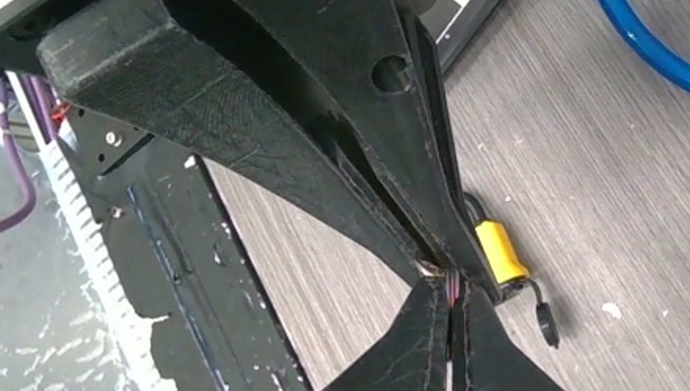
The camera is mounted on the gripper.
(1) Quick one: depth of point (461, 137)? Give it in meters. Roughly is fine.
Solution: 0.39 meters
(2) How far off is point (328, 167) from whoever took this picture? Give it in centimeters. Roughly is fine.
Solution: 15 centimeters
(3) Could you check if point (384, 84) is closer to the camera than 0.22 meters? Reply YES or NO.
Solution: YES
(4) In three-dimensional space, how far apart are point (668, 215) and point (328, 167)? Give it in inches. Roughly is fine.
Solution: 10 inches
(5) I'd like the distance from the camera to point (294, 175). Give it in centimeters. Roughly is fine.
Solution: 15 centimeters
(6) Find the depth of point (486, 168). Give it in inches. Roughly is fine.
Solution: 15 inches
